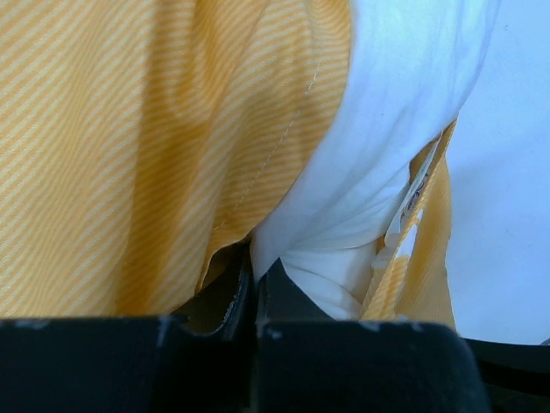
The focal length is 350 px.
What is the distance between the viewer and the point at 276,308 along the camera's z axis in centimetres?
8.2

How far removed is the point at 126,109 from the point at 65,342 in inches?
3.15

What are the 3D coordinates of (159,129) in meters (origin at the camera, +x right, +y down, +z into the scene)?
(-0.034, -0.023, 0.103)

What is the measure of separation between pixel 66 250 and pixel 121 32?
0.06m

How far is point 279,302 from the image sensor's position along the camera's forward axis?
86 millimetres

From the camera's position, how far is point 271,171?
116mm

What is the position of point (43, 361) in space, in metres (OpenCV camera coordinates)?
(-0.021, 0.014, 0.031)

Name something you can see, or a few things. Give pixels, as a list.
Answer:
- white pillow (406, 85)
- pillowcase (126, 146)

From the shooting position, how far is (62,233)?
0.318 feet

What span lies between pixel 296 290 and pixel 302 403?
66 mm

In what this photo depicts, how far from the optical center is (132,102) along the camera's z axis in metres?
0.10

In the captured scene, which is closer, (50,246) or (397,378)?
(397,378)

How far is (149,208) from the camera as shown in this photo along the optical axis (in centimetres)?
10.4

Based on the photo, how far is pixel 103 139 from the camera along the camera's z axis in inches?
3.80

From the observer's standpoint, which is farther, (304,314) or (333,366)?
(304,314)

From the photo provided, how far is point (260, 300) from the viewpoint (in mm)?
90

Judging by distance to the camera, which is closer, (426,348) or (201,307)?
(426,348)
